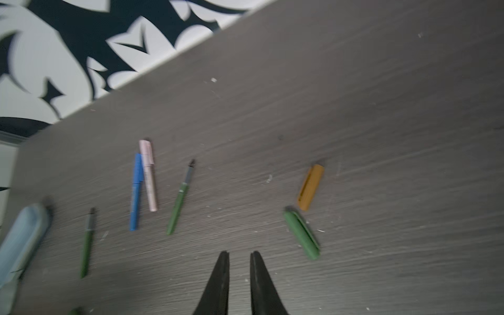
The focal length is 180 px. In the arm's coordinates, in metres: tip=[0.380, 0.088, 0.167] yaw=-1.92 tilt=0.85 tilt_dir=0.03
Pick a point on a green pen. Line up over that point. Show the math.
Green pen: pixel (184, 186)
Going straight down, the gripper lands at: (289, 236)
Gap right in the picture ≈ -0.168 m
Gap up in the picture ≈ 0.070 m
Picture right, in the arm's axes = (cos(yaw), sin(yaw)) = (cos(-1.92), sin(-1.92)) = (-0.342, -0.940)
Picture up, in the arm's axes = (-sin(yaw), cos(yaw)) = (0.940, -0.342)
Move = gap right × picture right + gap up × picture up = -0.168 × (-0.342, -0.940) + 0.070 × (0.940, -0.342) = (0.123, 0.134) m
New position = tip + move = (0.380, 0.088) + (0.123, 0.134) = (0.503, 0.222) m
Length of the move = √(0.123² + 0.134²) = 0.182 m
Lined up before the move (within 0.02 m)? 0.182 ≥ 0.02, so no
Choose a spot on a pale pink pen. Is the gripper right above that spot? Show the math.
Pale pink pen: pixel (146, 149)
Going straight down, the gripper lands at: (289, 236)
Gap right in the picture ≈ -0.269 m
Gap up in the picture ≈ 0.145 m
Picture right, in the arm's axes = (cos(yaw), sin(yaw)) = (cos(-1.92), sin(-1.92)) = (-0.342, -0.940)
Picture up, in the arm's axes = (-sin(yaw), cos(yaw)) = (0.940, -0.342)
Move = gap right × picture right + gap up × picture up = -0.269 × (-0.342, -0.940) + 0.145 × (0.940, -0.342) = (0.228, 0.203) m
New position = tip + move = (0.380, 0.088) + (0.228, 0.203) = (0.608, 0.291) m
Length of the move = √(0.228² + 0.203²) = 0.305 m
Lined up (within 0.02 m)? 0.305 ≥ 0.02, so no
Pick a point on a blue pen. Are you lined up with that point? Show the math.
Blue pen: pixel (139, 171)
Going straight down, the gripper lands at: (289, 236)
Gap right in the picture ≈ -0.283 m
Gap up in the picture ≈ 0.105 m
Picture right, in the arm's axes = (cos(yaw), sin(yaw)) = (cos(-1.92), sin(-1.92)) = (-0.342, -0.940)
Picture up, in the arm's axes = (-sin(yaw), cos(yaw)) = (0.940, -0.342)
Move = gap right × picture right + gap up × picture up = -0.283 × (-0.342, -0.940) + 0.105 × (0.940, -0.342) = (0.195, 0.230) m
New position = tip + move = (0.380, 0.088) + (0.195, 0.230) = (0.575, 0.318) m
Length of the move = √(0.195² + 0.230²) = 0.302 m
Lined up (within 0.02 m)? 0.302 ≥ 0.02, so no
